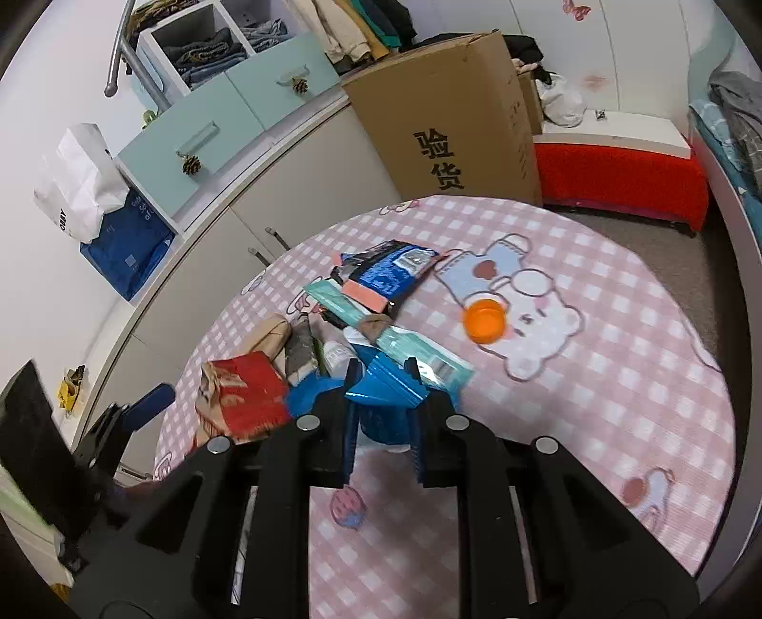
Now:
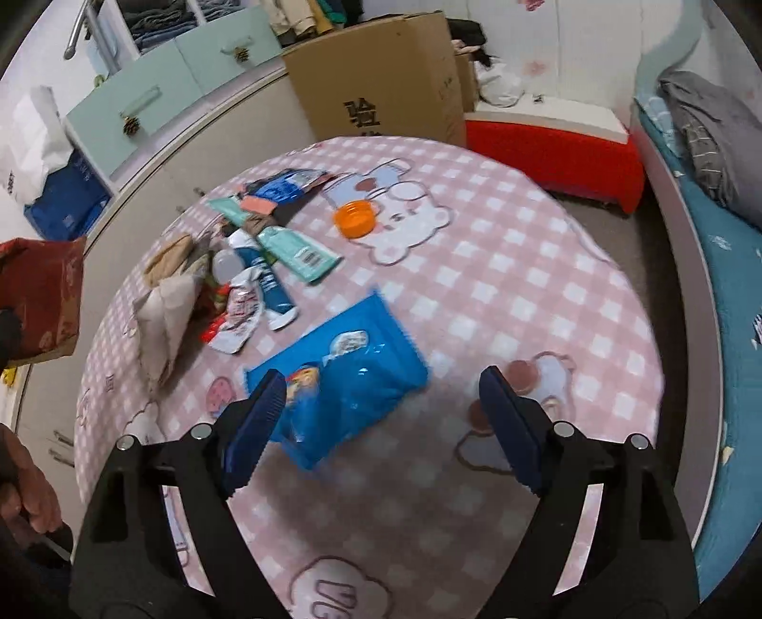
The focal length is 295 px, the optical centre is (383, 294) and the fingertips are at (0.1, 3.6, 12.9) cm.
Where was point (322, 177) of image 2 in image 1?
[433, 258]
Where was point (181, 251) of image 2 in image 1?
[279, 339]
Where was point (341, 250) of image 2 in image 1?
[471, 358]
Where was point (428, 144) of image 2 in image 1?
[540, 213]
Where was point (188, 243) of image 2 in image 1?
[286, 330]
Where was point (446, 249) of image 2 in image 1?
[580, 363]
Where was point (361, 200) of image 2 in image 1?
[484, 292]
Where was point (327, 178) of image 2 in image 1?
[438, 259]
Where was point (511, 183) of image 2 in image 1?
[632, 274]
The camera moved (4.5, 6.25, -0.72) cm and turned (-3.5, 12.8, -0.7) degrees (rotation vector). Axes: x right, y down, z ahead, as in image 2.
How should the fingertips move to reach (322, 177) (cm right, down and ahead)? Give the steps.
Same point in image 1: (433, 258)
Lens distortion: too large to triangulate
Depth by eye ≈ 25.4 cm
Right of the camera ≈ -5.6 cm
Down from the camera ≈ -10.8 cm
Offset = (right, down, depth) - fingertips = (-5.6, -10.8, 25.4) - (0.1, 3.6, 12.9) = (-5.7, -14.4, 12.5) cm
Between the fingers? no
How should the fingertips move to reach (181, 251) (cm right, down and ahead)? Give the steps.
Same point in image 1: (279, 339)
Lens distortion: too large to triangulate
Depth by eye ≈ 21.8 cm
Right of the camera ≈ -18.1 cm
Down from the camera ≈ -3.8 cm
Offset = (right, down, depth) - fingertips = (-18.1, -3.8, 21.8) - (0.1, 3.6, 12.9) = (-18.2, -7.4, 8.9) cm
Between the fingers? no
